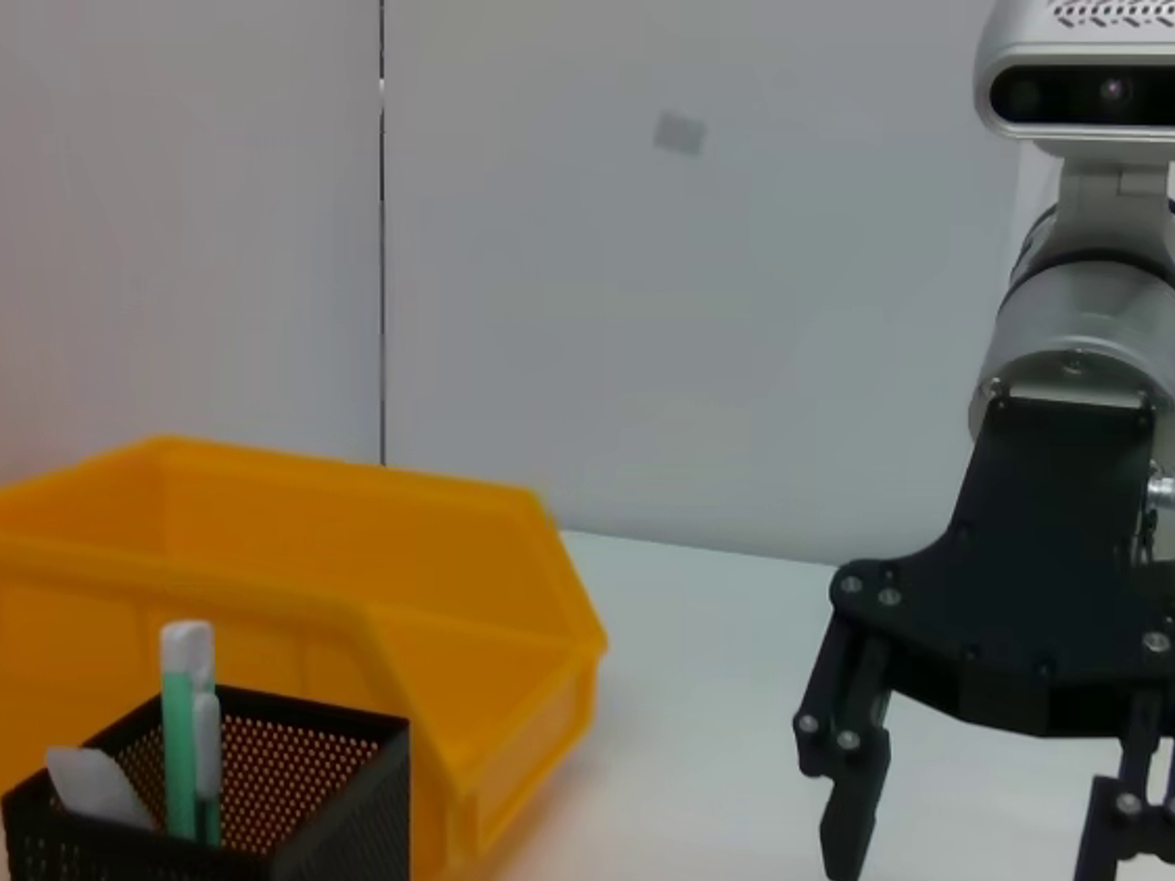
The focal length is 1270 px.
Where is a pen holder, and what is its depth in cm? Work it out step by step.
Pixel: (209, 879)
Opposite edges: (7, 844), (410, 844)
Apparent span = 410 - 7 = 403 px
Actual span ~ 9.8 cm
Distance from the camera = focal length * actual span / apparent span = 1270 * 9.8 / 403 = 30.9 cm
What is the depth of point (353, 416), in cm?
85.5
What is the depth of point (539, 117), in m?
0.815
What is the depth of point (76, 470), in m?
0.523
